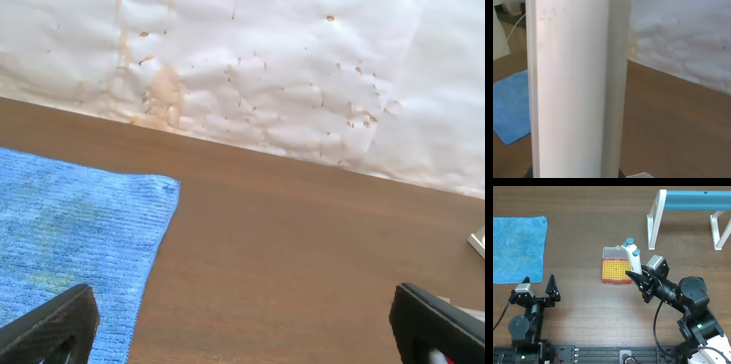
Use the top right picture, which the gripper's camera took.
What's the camera depth reading for the white shaft at (x=573, y=90) in cm? Number only.
5.4
Taking depth into account, what's the distance between the point at (x=637, y=168) and the white shaft at (x=573, y=90) in cm? Number only.
40.5
Let me know the depth of the point at (x=523, y=132). (Unit: cm) Number only.
50.4
